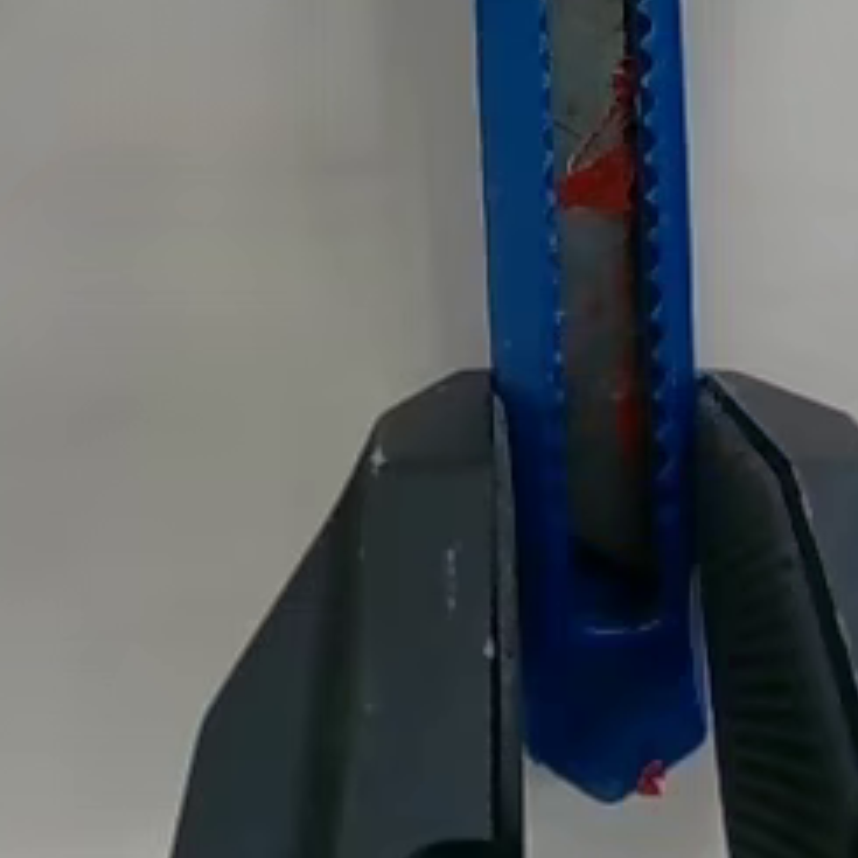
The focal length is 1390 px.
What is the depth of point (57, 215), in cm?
10.7
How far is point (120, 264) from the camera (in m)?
0.106
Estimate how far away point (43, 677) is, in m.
0.101
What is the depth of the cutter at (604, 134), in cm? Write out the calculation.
Real size ≈ 1.5 cm
Edges: (480, 139), (683, 131)
Apparent size = sqrt((683 - 480)^2 + (139 - 131)^2) = 203 px
Distance from the camera = focal length * real size / apparent size = 1390 * 1.5 / 203 = 10.3 cm
